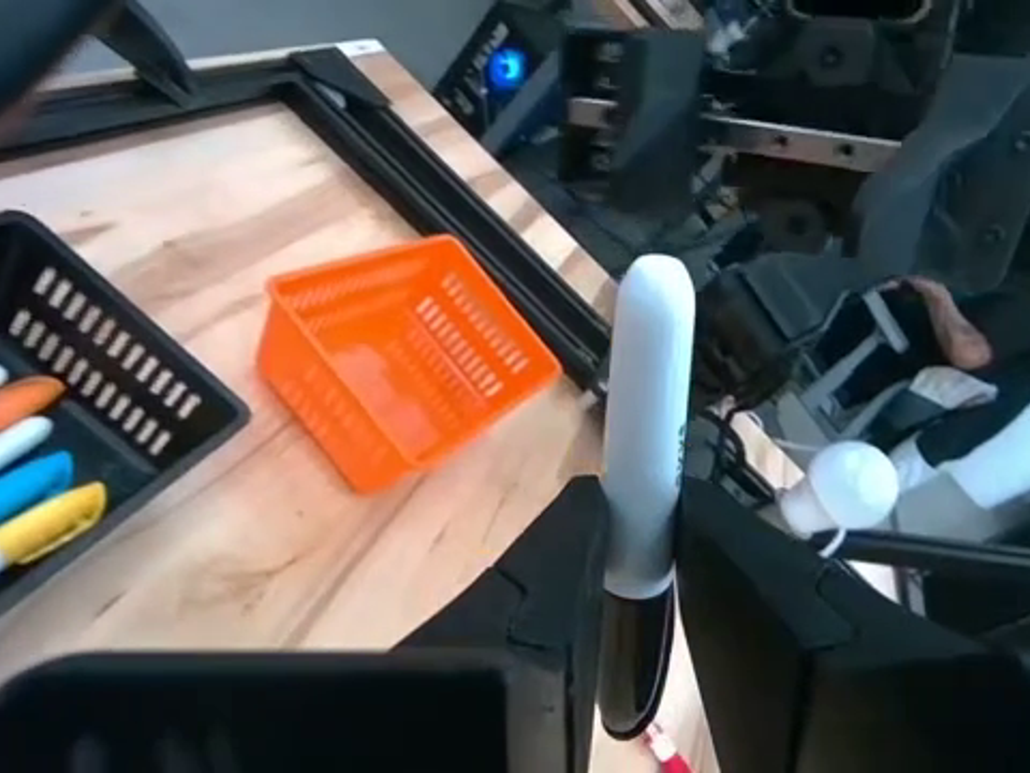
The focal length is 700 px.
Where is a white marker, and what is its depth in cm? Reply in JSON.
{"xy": [653, 323], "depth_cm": 8.8}
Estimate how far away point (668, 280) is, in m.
0.087
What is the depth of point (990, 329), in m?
1.854
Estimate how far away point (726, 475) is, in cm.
56.6
